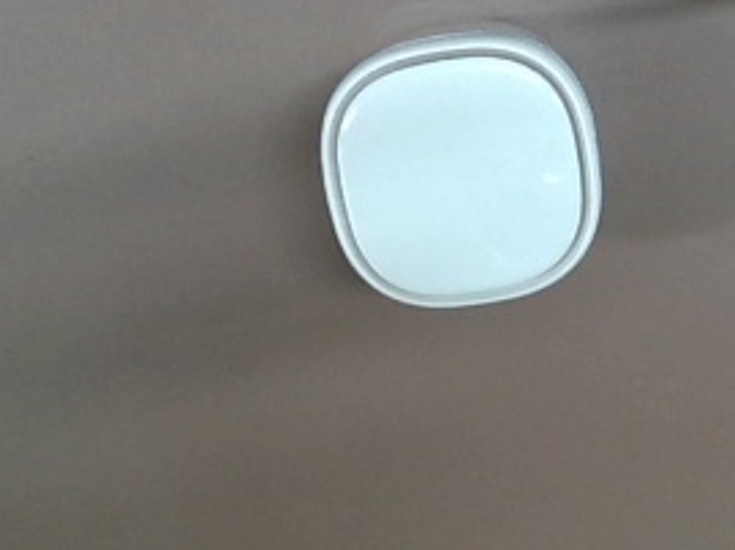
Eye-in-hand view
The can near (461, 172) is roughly 13.5cm across.
